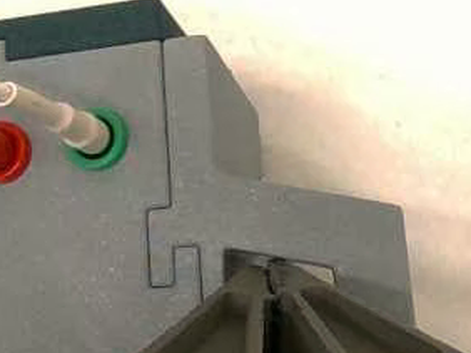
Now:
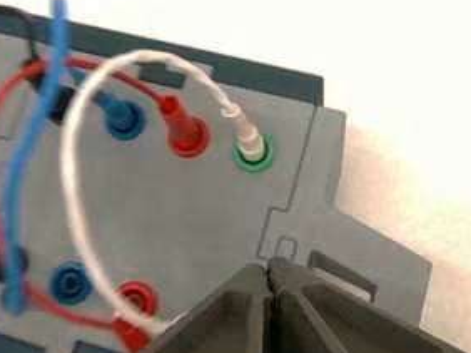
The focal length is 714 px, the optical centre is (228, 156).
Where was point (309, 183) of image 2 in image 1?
moved
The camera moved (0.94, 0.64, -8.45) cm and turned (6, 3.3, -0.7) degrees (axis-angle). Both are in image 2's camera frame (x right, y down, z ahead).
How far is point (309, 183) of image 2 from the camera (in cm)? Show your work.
Same point in image 1: it moved, so can't triangulate
Estimated depth ≈ 22.7 cm
